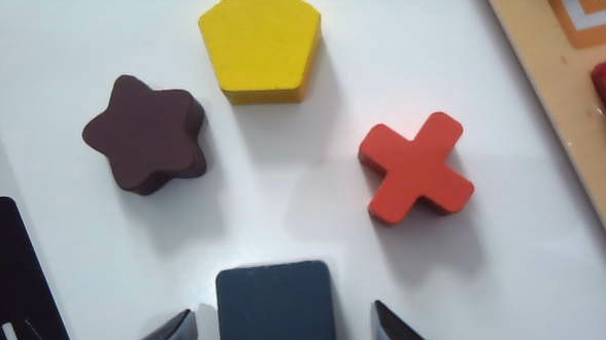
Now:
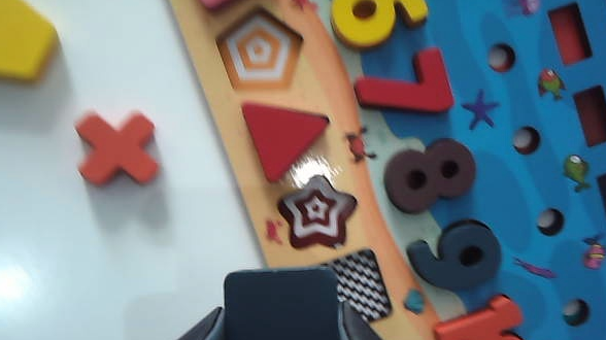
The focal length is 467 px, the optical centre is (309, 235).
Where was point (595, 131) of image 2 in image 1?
out of view
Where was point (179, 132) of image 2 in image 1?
[489, 130]
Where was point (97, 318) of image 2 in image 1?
out of view
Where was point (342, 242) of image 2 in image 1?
out of view
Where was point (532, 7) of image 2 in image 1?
out of view
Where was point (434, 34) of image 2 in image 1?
out of view
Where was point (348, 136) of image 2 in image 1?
out of view
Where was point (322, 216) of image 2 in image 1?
out of view
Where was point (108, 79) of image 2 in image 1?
[386, 75]
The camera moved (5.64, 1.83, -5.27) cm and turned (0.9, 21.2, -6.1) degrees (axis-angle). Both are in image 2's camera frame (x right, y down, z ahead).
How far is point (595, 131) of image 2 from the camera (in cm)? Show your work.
In image 1: out of view, so can't triangulate
Depth ≈ 20.9 cm
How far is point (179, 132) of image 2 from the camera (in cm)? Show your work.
In image 1: (489, 130)
Lens distortion: small
Corrected for the turn = (489, 130) rotated by (-0.9, -21.2, 6.1) degrees = (317, 154)
Disparity in x = 317 - 179 = 138 px
Pixels from centre = 317 - 309 = 8 px
Depth = (focal length · move right - pixels from centre · move ahead) / disparity = (467 · 5.64 - 8 · (-5.27)) / 138 = (2633.88 - (-42.16)) / 138 = 2676.04 / 138 = 19.4 cm
